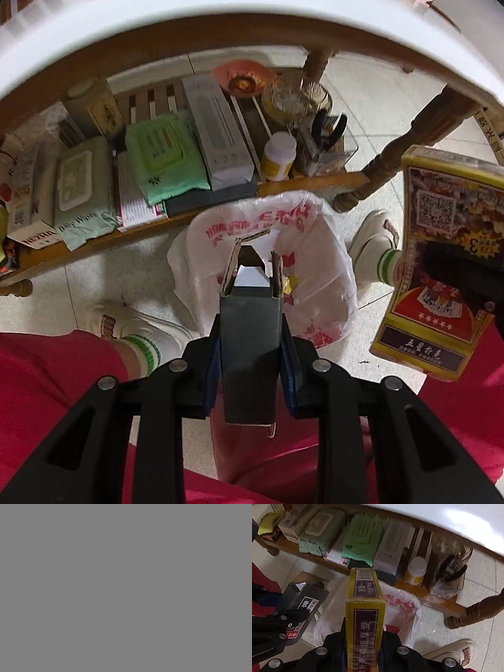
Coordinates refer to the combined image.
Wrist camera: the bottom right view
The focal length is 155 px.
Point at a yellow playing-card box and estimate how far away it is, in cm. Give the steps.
Pixel: (364, 624)
Endpoints: (345, 632), (382, 633)
Size in pixels = √((382 - 345)² + (633 - 632)²) = 37 px
Actual size ≈ 1.9 cm
Distance = focal length × actual size / size in pixels = 155 × 1.9 / 37 = 8.0 cm
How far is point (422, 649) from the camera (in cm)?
50.6
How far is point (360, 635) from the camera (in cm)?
7.8
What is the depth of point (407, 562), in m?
0.450
